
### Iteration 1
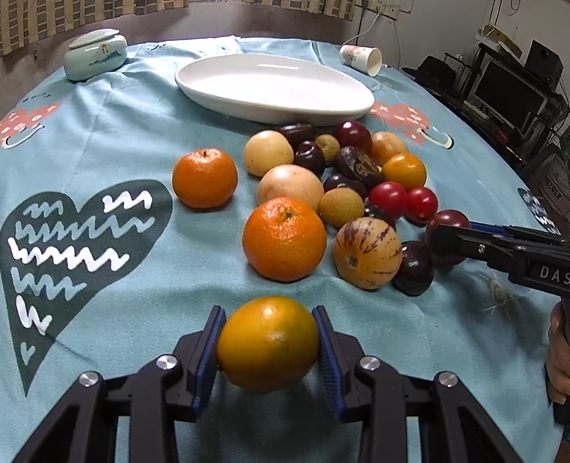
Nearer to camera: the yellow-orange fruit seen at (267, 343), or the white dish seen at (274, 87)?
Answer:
the yellow-orange fruit
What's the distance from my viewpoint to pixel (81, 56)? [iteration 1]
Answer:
30.0 cm
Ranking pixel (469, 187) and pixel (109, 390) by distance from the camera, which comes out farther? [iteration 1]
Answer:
pixel (469, 187)

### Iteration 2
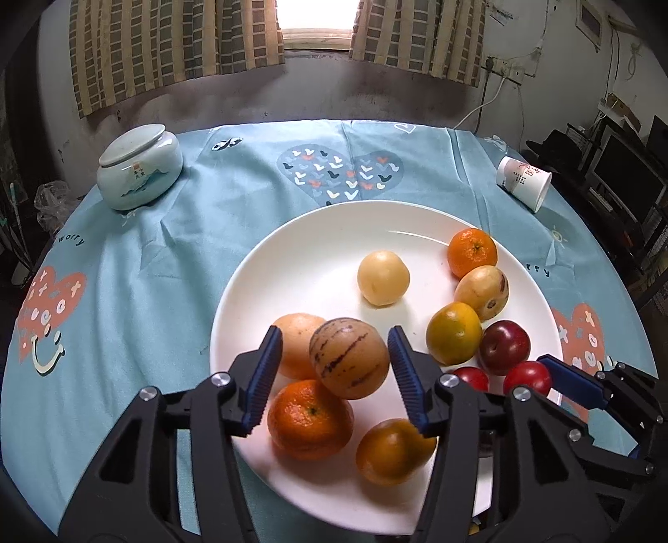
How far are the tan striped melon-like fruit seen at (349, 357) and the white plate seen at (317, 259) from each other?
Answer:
11.8 cm
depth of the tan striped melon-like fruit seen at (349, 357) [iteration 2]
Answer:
10.2 cm
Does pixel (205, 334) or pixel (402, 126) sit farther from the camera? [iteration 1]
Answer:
pixel (402, 126)
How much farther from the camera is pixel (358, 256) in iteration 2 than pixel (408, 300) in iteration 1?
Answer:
6.8 cm
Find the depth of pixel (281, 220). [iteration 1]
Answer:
13.5 cm
